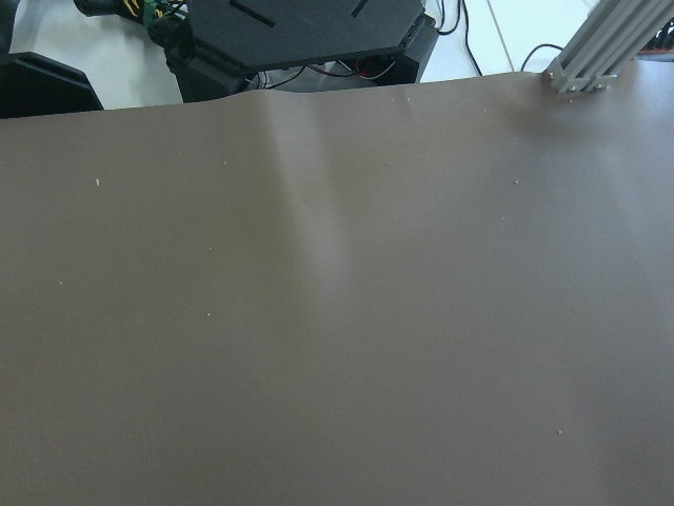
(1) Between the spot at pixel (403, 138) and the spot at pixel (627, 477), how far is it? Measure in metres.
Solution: About 0.364 m, straight-line.
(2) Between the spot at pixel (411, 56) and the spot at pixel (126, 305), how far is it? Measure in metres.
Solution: About 0.380 m, straight-line.
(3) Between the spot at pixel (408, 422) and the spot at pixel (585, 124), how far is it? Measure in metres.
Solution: About 0.370 m, straight-line.
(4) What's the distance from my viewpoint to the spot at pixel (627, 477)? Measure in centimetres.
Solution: It's about 41.4 cm away.
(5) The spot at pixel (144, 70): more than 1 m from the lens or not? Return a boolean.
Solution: False
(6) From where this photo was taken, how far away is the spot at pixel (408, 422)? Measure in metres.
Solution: I'd say 0.407 m.
